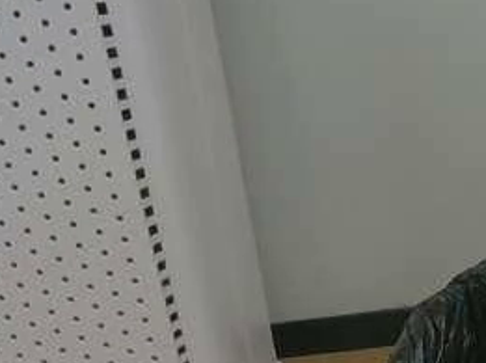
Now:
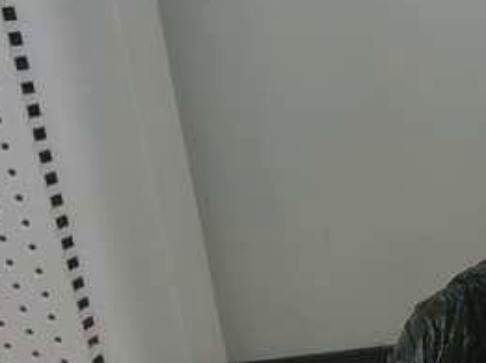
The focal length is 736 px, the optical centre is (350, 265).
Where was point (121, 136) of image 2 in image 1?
[187, 99]
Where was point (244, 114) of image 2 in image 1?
[277, 85]
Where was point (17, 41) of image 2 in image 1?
[103, 11]
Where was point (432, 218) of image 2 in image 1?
[455, 184]
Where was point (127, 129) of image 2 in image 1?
[191, 93]
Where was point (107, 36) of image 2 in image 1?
[174, 7]
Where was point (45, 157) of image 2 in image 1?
[126, 116]
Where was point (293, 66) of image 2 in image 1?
[323, 38]
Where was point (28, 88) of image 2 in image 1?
[112, 54]
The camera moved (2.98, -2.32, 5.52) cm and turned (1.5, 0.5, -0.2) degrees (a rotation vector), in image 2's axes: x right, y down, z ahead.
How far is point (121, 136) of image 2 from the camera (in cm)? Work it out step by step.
In image 1: (187, 99)
Lens distortion: small
Corrected for the turn = (187, 99) rotated by (-1.5, -0.5, 0.2) degrees = (182, 118)
Shift in x = 182 − 121 = 61 px
Pixels from centre = 182 − 350 = -168 px
Depth = (focal length × move right − pixels from centre × move ahead) / shift = (736 × 2.98 − (-168) × 5.52) / 61 = (2193.28 − (-927.36)) / 61 = 3120.64 / 61 = 51.2 cm
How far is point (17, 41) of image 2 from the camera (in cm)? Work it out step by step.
In image 1: (103, 11)
Lens distortion: small
Corrected for the turn = (103, 11) rotated by (-1.5, -0.5, 0.2) degrees = (99, 31)
Shift in x = 99 − 17 = 82 px
Pixels from centre = 99 − 350 = -251 px
Depth = (focal length × move right − pixels from centre × move ahead) / shift = (736 × 2.98 − (-251) × 5.52) / 82 = (2193.28 − (-1385.52)) / 82 = 3578.8 / 82 = 43.6 cm
